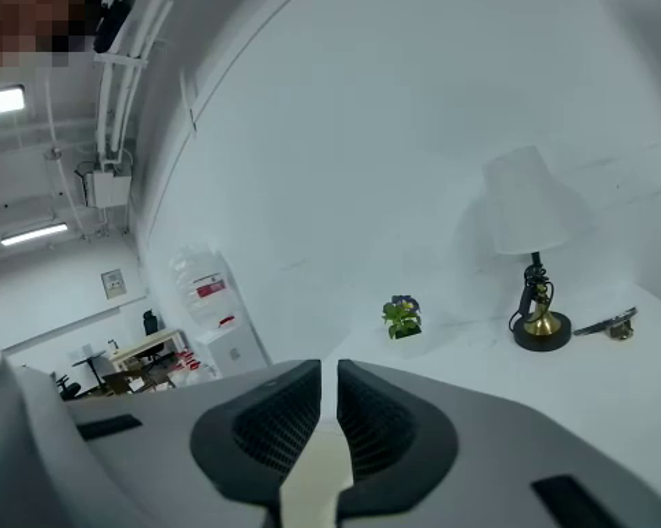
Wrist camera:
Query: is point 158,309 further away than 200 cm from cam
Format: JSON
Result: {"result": true}
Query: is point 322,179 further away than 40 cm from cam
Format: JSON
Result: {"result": true}
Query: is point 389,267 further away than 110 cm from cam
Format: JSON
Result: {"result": false}
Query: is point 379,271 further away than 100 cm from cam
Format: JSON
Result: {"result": false}
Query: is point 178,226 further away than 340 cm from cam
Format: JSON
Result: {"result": false}
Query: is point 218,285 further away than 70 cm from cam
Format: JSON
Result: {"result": true}
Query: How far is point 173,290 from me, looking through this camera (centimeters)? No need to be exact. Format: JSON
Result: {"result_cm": 222}
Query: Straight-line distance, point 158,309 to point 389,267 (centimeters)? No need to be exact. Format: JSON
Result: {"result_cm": 505}
